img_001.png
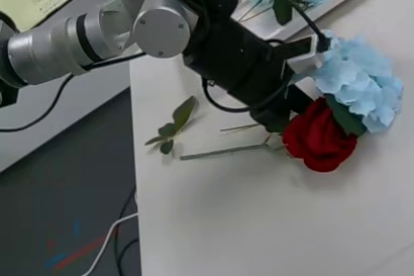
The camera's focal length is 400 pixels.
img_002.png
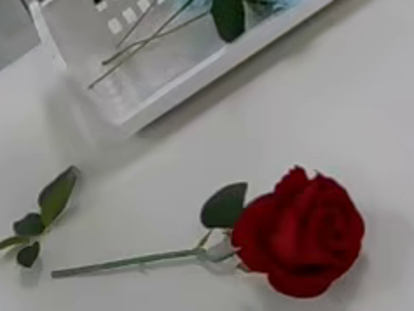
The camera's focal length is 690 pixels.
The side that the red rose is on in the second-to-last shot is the right.
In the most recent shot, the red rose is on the right.
